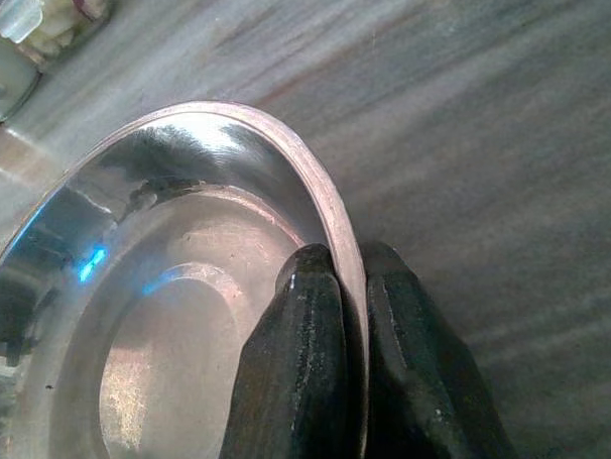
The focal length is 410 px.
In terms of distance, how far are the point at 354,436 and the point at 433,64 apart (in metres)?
0.128

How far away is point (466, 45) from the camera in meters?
0.139

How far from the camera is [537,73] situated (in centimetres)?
11.7

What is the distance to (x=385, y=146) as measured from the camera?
0.143m

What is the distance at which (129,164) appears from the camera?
0.506ft

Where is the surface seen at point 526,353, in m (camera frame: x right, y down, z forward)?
(0.047, 0.026, 0.086)

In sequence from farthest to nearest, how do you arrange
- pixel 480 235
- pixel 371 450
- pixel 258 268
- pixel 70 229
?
pixel 70 229 > pixel 258 268 > pixel 480 235 > pixel 371 450

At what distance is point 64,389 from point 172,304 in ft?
0.187

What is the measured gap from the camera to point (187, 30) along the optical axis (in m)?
0.307

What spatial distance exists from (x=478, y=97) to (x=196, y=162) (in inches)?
3.80

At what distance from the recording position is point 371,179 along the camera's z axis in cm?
13.9

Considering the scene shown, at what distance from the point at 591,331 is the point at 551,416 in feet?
0.061

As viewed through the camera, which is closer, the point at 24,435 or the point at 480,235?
the point at 480,235

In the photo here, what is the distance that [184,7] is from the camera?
0.329m

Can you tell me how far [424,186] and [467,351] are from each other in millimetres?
68

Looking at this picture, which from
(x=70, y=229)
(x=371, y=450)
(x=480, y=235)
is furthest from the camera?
(x=70, y=229)

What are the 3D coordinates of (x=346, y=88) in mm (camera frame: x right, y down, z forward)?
(17, -59, 172)

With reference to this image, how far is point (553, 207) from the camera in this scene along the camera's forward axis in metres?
0.097

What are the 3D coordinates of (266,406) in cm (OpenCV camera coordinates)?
(-0.5, 2.4, 5.5)

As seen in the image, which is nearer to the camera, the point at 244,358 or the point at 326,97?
the point at 244,358

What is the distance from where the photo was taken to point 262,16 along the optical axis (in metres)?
0.244

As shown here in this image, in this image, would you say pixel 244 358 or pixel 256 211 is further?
pixel 256 211
